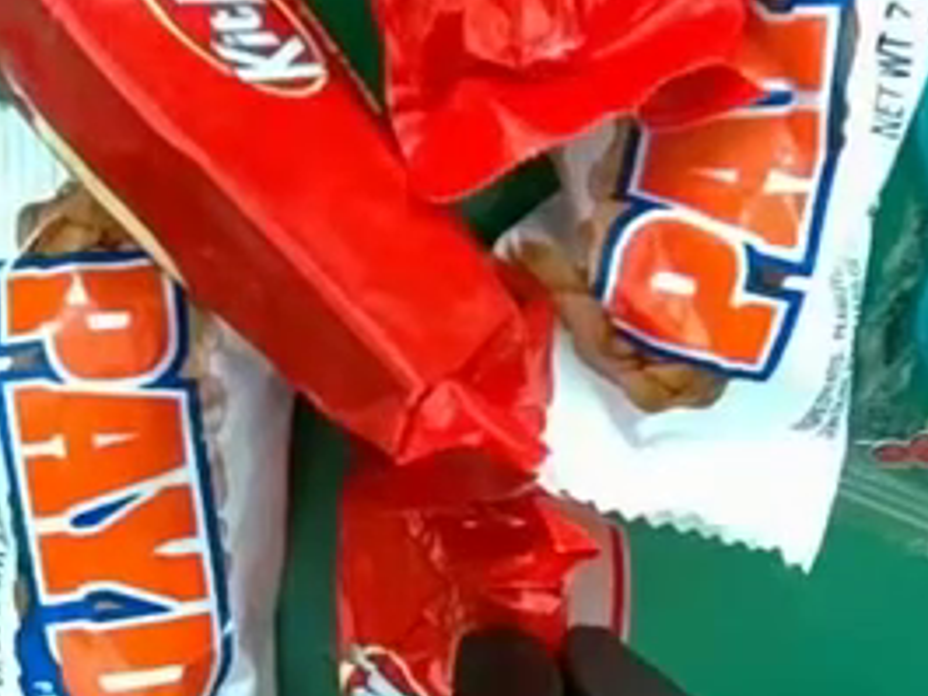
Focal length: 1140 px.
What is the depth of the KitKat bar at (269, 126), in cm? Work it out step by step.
Physical size: about 2.3 cm
Edge pixels: (137, 233), (344, 66)
Size in pixels = sqrt((344 - 137)^2 + (233 - 66)^2) = 266 px
Depth = focal length * physical size / size in pixels = 1140 * 2.3 / 266 = 9.9 cm
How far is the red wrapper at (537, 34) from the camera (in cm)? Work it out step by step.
Physical size: about 2.9 cm
Edge pixels: (386, 41), (743, 25)
Size in pixels = sqrt((743 - 386)^2 + (41 - 25)^2) = 357 px
Depth = focal length * physical size / size in pixels = 1140 * 2.9 / 357 = 9.3 cm
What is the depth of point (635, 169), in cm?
10.0
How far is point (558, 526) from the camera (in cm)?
10.8
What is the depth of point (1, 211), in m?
0.106
